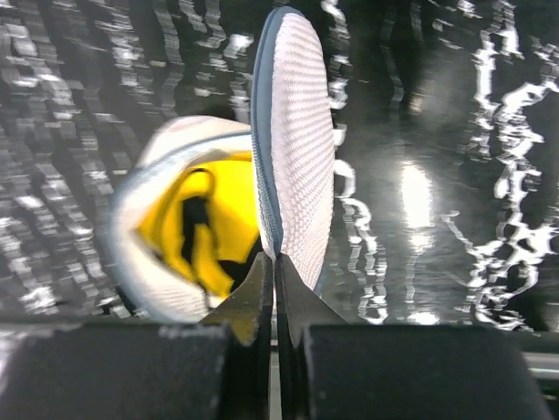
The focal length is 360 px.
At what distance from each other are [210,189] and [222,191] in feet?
0.038

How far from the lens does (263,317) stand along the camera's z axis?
8.3 centimetres

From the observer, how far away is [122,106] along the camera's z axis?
354 mm

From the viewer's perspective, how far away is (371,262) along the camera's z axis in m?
0.340

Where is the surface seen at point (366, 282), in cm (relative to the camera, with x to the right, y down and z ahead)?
(8.5, 7.1, 35.0)

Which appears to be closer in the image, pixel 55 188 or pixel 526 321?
pixel 526 321

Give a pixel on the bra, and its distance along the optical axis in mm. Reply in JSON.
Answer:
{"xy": [189, 222], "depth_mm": 333}

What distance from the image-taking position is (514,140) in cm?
26.5

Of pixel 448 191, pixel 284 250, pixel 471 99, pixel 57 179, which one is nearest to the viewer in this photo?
pixel 284 250

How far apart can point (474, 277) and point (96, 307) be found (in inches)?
18.59

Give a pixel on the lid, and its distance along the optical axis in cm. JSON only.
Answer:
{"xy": [298, 140], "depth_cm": 17.8}

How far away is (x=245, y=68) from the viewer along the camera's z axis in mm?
304

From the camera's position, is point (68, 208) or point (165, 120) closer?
point (165, 120)

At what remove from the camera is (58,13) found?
33.6 centimetres

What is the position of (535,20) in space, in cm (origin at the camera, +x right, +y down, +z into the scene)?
(16.9, -12.5, 23.5)

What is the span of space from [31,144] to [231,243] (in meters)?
0.280

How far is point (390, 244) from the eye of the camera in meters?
0.327

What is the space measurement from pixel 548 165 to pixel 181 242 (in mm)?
309

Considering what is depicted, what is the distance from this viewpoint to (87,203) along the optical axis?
420mm
